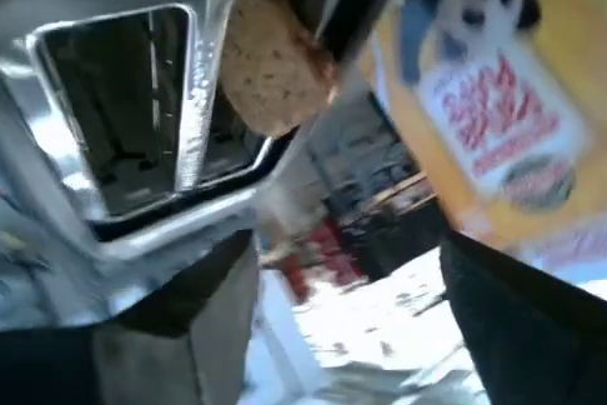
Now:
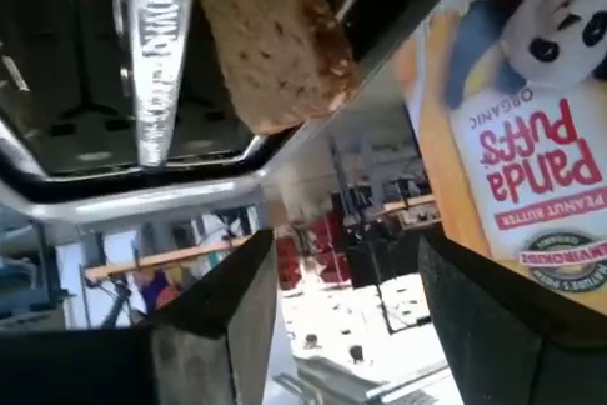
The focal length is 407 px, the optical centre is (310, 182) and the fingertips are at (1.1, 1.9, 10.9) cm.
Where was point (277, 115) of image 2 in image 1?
[287, 116]
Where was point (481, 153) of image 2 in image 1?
[448, 113]
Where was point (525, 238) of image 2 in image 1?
[502, 175]
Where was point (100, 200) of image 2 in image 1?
[150, 229]
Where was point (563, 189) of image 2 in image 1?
[520, 124]
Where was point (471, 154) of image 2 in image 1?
[440, 118]
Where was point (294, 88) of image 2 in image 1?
[297, 92]
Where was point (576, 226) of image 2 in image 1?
[538, 152]
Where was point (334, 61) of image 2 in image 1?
[324, 66]
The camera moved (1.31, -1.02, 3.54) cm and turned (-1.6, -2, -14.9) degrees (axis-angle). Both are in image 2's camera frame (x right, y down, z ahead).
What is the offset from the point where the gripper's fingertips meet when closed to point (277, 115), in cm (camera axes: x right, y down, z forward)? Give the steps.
Same point in image 1: (287, 116)
Lens distortion: small
Without the rotation = (287, 116) rotated by (1.6, 2, 14.9) degrees = (320, 103)
Disparity in x = 320 - 277 = 43 px
Pixels from centre = 320 - 310 = 10 px
Depth = (focal length * move right - pixels from centre * move ahead) / disparity = (407 * 1.31 - 10 * 3.54) / 43 = (533.17 - 35.4) / 43 = 497.77 / 43 = 11.6 cm
Right of the camera = (x - centre x) * depth / focal length = (277 - 310) * 11.6 / 407 = -0.9 cm
Down from the camera = (y - centre y) * depth / focal length = (115 - 182) * 11.6 / 407 = -1.9 cm
Offset = (right, down, depth) - fingertips = (-0.9, -1.9, 11.6) - (1.1, 1.9, 10.9) = (-2.0, -3.8, 0.7) cm
If I closed now, would that point be between the fingertips? no
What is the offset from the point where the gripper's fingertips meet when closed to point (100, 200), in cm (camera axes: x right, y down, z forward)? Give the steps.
Same point in image 1: (150, 229)
Lens distortion: small
Without the rotation = (150, 229) rotated by (1.6, 2, 14.9) degrees = (161, 177)
Disparity in x = 161 - 100 = 61 px
Pixels from centre = 161 - 310 = -149 px
Depth = (focal length * move right - pixels from centre * move ahead) / disparity = (407 * 1.31 - (-149) * 3.54) / 61 = (533.17 - (-527.46)) / 61 = 1060.63 / 61 = 17.4 cm
Right of the camera = (x - centre x) * depth / focal length = (100 - 310) * 17.4 / 407 = -9.0 cm
Down from the camera = (y - centre y) * depth / focal length = (200 - 182) * 17.4 / 407 = 0.8 cm
Offset = (right, down, depth) - fingertips = (-9.0, 0.8, 17.4) - (1.1, 1.9, 10.9) = (-10.1, -1.1, 6.5) cm
If I closed now, would that point be between the fingertips? no
